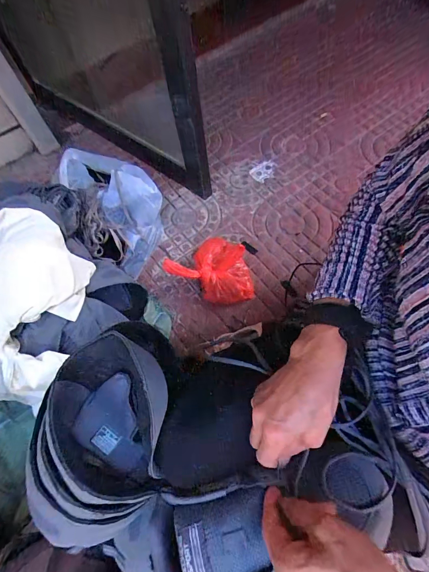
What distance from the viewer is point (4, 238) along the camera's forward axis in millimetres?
607

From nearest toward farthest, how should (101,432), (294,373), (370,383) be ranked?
1. (294,373)
2. (370,383)
3. (101,432)

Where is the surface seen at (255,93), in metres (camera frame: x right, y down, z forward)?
(0.165, -0.765, 1.239)

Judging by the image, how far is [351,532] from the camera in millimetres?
210

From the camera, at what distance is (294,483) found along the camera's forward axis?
11.05 inches

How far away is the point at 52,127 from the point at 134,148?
14.79 inches

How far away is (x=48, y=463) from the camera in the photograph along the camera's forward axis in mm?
312

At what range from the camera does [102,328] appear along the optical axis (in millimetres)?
746

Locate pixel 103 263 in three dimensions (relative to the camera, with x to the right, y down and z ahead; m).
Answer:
(-0.309, -0.061, 0.845)

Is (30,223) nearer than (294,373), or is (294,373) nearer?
(294,373)

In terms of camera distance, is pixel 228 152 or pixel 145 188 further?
pixel 228 152

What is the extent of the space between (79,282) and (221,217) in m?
0.508

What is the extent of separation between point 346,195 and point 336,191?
3.6cm

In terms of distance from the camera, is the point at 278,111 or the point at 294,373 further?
the point at 278,111

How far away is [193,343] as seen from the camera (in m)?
0.826

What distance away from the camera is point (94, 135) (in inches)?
46.56

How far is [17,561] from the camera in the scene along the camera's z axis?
16.10 inches

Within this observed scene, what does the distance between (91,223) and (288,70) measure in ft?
3.400

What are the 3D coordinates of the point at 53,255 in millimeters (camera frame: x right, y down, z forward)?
(-352, -66, 665)

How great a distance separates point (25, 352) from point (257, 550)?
68.0 cm

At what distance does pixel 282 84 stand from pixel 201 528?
1505 millimetres

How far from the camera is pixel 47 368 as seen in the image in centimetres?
70.2

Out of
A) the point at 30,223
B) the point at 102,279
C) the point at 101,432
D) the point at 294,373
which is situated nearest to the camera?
the point at 294,373
